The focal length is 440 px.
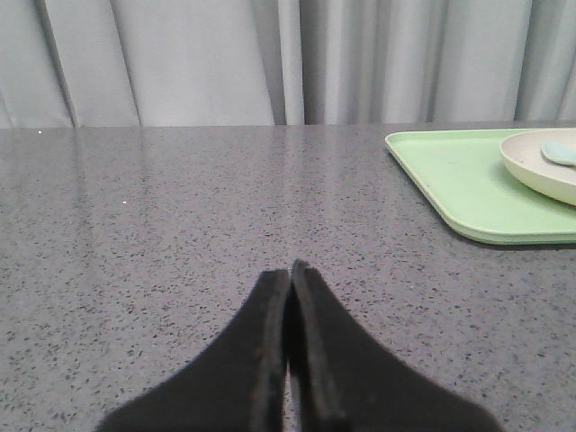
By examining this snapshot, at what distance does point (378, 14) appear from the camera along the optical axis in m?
0.603

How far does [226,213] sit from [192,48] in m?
0.319

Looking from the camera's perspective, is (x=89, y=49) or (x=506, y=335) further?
(x=89, y=49)

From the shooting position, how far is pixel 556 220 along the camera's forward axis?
1.117ft

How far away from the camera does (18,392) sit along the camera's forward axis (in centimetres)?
19.8

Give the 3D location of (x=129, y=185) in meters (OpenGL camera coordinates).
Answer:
(-0.154, 0.010, -0.428)

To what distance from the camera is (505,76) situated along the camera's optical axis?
623 millimetres

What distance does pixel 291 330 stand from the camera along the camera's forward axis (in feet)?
0.333

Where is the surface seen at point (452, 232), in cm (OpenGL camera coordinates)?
(12.2, -2.7, -33.0)

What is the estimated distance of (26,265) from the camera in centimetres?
29.7

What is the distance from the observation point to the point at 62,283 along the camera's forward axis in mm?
276

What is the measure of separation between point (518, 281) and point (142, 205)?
0.963ft

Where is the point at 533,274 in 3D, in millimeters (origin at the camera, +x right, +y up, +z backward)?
(153, -49, -278)

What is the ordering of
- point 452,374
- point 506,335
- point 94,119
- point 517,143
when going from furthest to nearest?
point 94,119 → point 517,143 → point 506,335 → point 452,374

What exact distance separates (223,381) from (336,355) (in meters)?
0.019

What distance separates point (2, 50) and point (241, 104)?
321mm

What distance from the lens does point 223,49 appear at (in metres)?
0.592

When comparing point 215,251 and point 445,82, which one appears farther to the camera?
point 445,82

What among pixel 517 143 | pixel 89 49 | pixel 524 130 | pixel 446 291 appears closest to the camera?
pixel 446 291

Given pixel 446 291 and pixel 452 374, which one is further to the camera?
pixel 446 291

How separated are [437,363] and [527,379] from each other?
3.9 centimetres

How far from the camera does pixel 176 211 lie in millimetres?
372

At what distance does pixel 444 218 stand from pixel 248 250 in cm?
14.7
